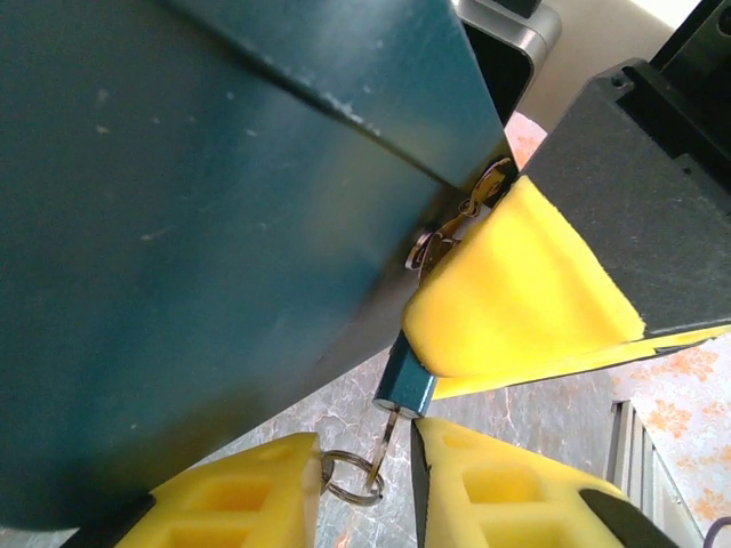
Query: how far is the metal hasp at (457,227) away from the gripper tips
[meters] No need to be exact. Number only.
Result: 0.05
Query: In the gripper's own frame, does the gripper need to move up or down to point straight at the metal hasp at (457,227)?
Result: up
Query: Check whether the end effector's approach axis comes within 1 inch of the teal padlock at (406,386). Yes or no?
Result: Yes.
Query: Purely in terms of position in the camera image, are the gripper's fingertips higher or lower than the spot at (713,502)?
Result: Higher.
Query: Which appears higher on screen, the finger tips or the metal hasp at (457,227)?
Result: The metal hasp at (457,227).
